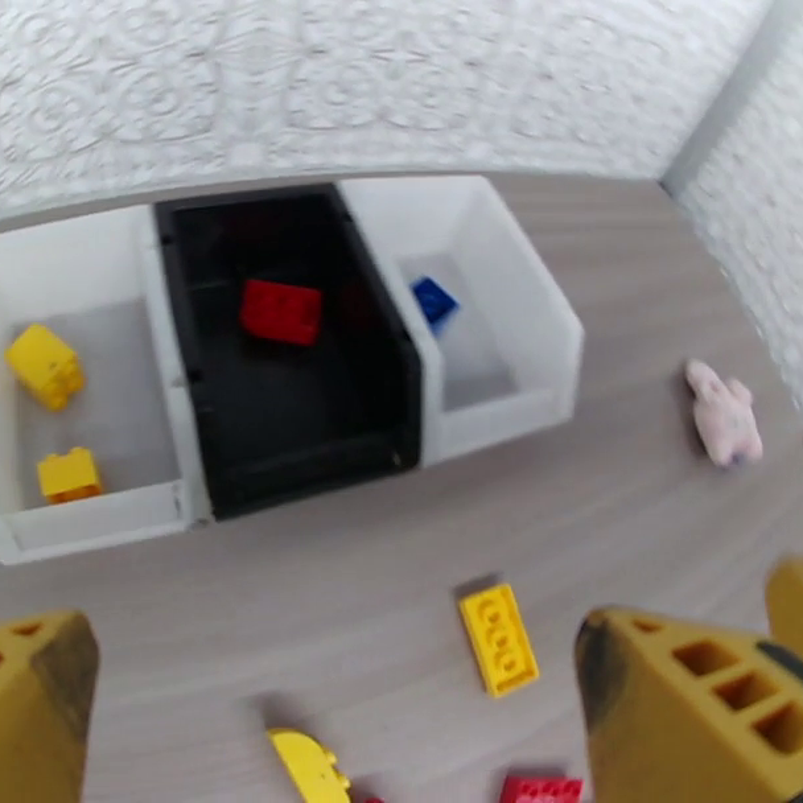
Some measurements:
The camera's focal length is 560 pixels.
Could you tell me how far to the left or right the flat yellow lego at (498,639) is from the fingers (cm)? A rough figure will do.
10 centimetres right.

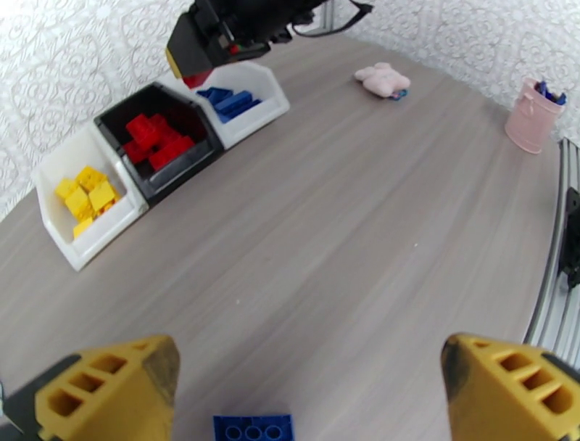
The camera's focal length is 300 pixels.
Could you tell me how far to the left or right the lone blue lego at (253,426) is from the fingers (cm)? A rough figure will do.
4 centimetres left.

